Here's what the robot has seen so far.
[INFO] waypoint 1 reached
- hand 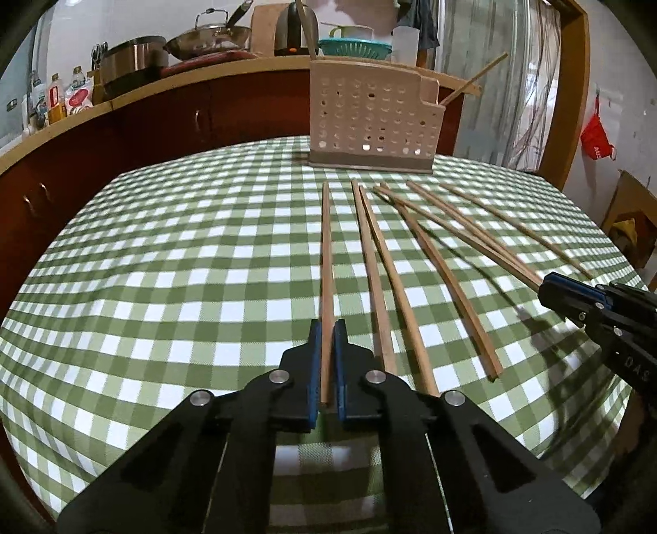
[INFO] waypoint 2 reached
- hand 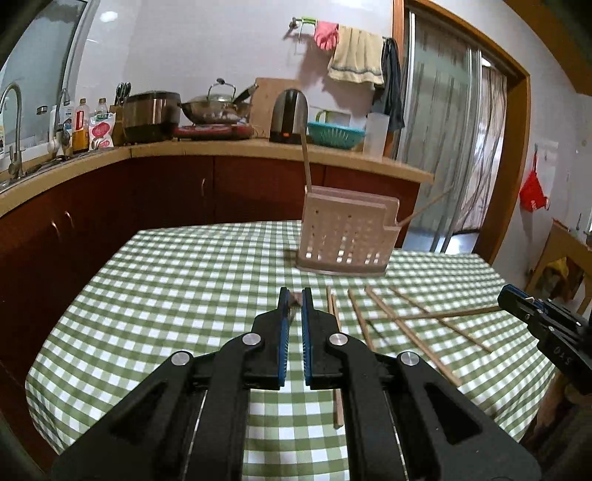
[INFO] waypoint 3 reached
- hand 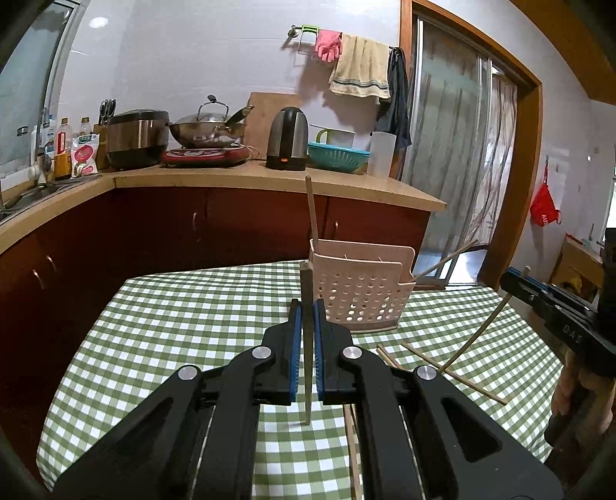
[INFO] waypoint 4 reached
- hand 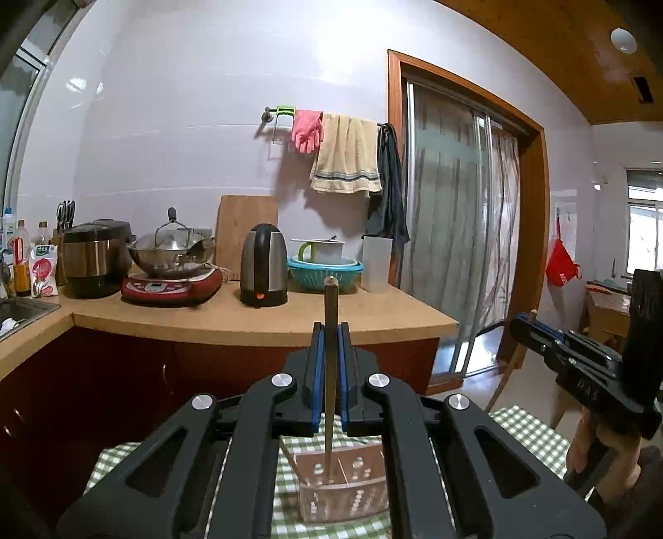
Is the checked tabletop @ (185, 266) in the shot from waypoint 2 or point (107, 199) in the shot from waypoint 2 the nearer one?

Closer: the checked tabletop @ (185, 266) in the shot from waypoint 2

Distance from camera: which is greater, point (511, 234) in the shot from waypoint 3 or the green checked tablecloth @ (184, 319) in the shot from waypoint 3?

Farther: point (511, 234) in the shot from waypoint 3

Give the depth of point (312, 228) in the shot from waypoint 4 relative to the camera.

1.116 m.

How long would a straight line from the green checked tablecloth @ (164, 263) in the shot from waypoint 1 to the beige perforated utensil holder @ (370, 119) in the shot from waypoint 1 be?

0.277 m or so.

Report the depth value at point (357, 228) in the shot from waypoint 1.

The depth is 0.215 m.

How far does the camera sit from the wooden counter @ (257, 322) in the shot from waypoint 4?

Looks like 0.603 m.

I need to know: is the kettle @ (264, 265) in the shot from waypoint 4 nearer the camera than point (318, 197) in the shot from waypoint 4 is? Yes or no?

Yes

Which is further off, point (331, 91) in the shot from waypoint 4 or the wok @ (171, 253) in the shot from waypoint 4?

Point (331, 91) in the shot from waypoint 4 sits farther back.

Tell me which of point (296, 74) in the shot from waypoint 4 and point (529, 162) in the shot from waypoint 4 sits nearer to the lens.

Point (296, 74) in the shot from waypoint 4.

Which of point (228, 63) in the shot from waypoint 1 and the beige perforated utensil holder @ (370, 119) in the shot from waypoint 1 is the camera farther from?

Point (228, 63) in the shot from waypoint 1, by depth.

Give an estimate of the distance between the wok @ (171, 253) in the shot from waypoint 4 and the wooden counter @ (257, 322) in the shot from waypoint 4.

Looks like 0.331 m.

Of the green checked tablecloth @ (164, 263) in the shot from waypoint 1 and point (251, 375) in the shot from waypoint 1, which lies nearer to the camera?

point (251, 375) in the shot from waypoint 1

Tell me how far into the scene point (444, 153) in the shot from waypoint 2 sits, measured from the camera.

That's 1.430 m.

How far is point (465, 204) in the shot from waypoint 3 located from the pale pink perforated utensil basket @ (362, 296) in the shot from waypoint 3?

Roughly 1.637 m.

